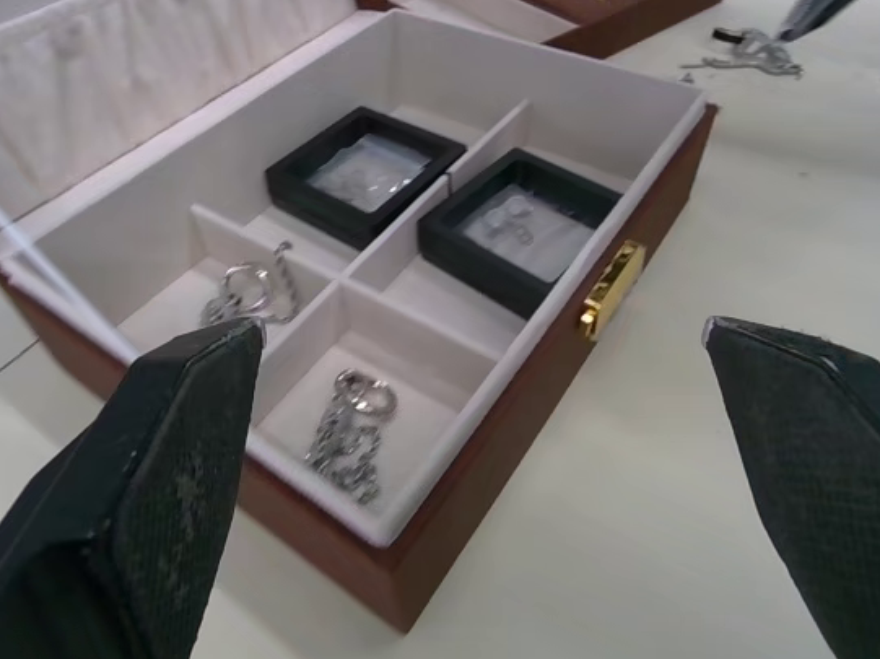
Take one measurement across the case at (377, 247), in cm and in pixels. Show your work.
Physical span: about 23.3 cm
Endpoints: (22, 18), (574, 375)
Apparent span = sqrt((574 - 22)^2 + (375 - 18)^2) = 657 px
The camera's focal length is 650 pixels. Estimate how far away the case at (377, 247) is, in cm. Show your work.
Depth = focal length * physical span / apparent span = 650 * 23.3 / 657 = 23.1 cm
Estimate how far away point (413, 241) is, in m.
0.275
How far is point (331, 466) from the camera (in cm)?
21.5
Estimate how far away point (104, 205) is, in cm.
23.9
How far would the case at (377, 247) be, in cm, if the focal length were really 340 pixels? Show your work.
Depth = focal length * physical span / apparent span = 340 * 23.3 / 657 = 12.1 cm
